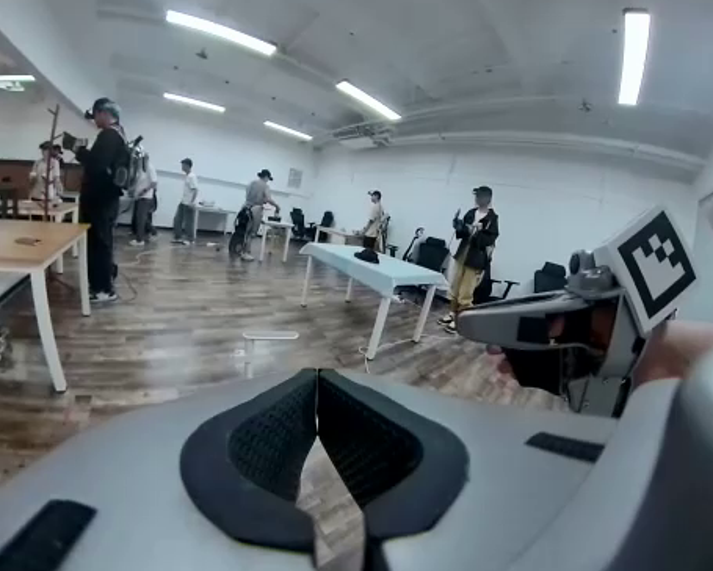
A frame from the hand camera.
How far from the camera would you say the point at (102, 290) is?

about 140.6cm

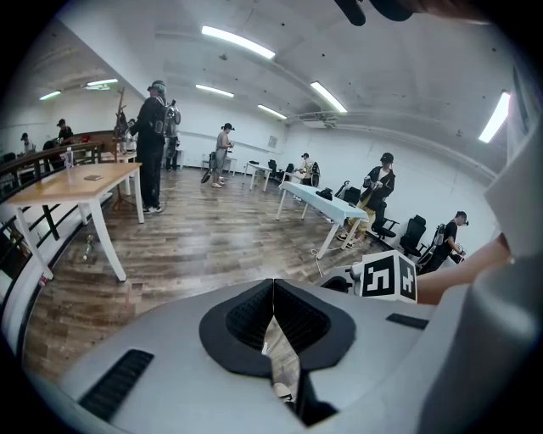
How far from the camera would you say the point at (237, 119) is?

about 459.1cm

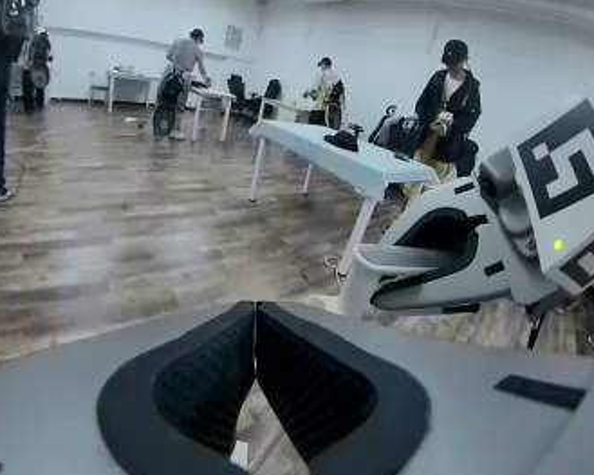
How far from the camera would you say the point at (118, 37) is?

about 359.0cm

